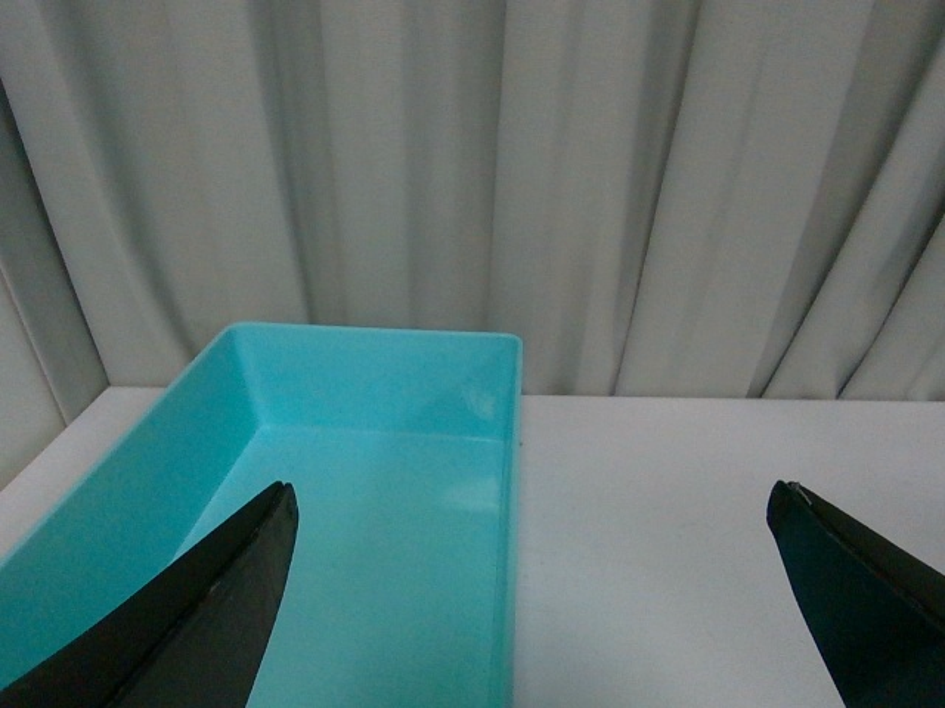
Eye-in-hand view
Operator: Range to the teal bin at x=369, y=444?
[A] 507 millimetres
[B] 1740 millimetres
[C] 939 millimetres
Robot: A
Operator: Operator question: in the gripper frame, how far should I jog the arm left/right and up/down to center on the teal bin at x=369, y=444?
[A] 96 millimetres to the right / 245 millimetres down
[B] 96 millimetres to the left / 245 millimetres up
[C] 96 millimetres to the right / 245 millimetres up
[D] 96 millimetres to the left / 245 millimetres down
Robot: D
